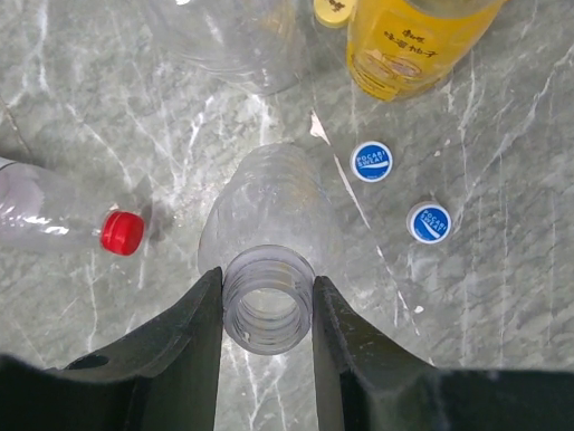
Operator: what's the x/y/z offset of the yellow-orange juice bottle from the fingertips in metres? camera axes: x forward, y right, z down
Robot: [-0.001, 0.052, -0.093]
